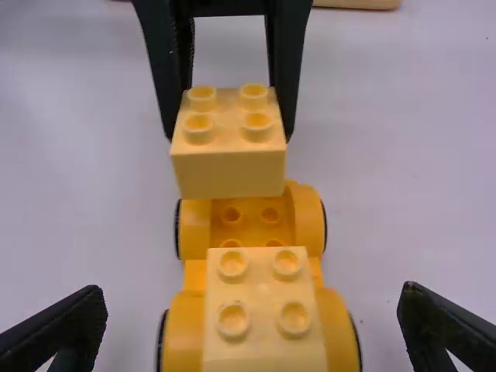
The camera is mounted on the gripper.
Fingertips to the small orange-yellow plastic block located at (x=228, y=147): how far? (in cm) Just the number. Answer: 4.8
